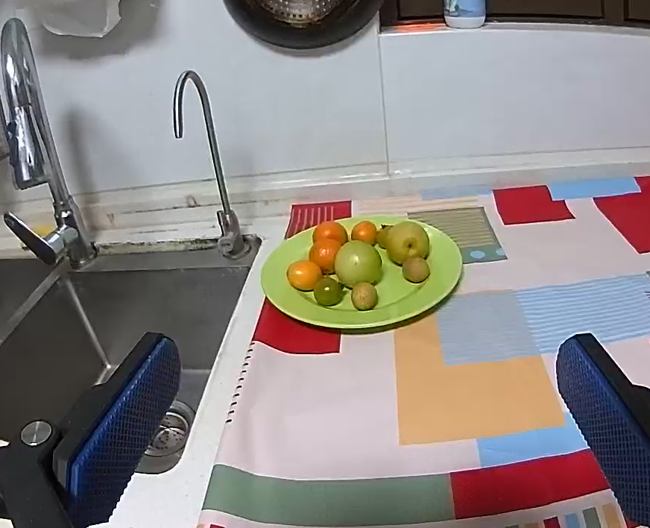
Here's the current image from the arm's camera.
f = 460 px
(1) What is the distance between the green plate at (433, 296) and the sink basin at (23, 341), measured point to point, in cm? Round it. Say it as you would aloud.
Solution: fifty-two centimetres
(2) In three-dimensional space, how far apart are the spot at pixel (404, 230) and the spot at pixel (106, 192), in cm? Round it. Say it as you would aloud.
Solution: fifty-two centimetres
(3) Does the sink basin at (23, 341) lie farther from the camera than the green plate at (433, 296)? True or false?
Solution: true
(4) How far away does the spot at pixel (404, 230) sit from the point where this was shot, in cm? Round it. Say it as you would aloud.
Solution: fifty centimetres
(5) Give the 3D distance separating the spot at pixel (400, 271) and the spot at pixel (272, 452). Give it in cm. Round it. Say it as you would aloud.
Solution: twenty-six centimetres
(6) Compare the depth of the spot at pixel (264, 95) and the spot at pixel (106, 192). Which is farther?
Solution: the spot at pixel (106, 192)
